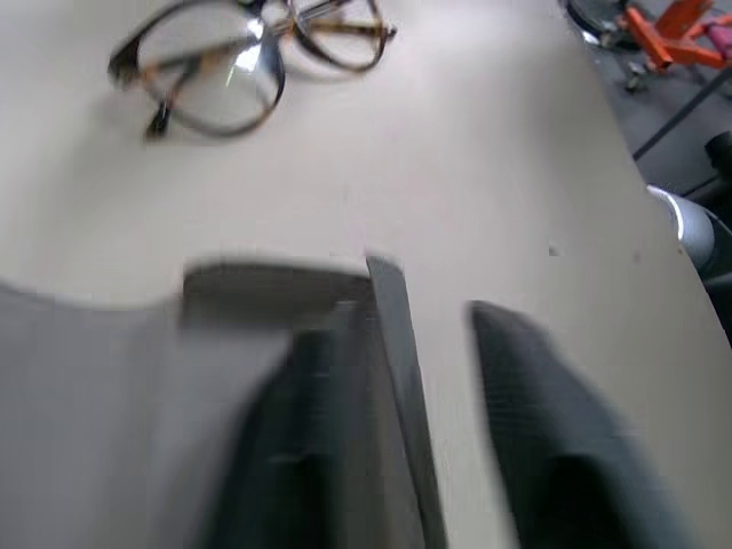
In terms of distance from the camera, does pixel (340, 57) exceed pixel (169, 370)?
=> yes
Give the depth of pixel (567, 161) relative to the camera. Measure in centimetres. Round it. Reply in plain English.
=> Close to 19cm.
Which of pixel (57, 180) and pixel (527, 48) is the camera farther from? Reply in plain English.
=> Pixel (527, 48), it's more distant.
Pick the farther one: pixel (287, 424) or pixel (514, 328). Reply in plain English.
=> Pixel (514, 328), by depth.
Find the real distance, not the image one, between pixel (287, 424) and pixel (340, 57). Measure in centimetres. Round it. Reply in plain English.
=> ~19cm
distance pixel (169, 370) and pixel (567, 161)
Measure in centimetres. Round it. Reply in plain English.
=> Roughly 17cm.
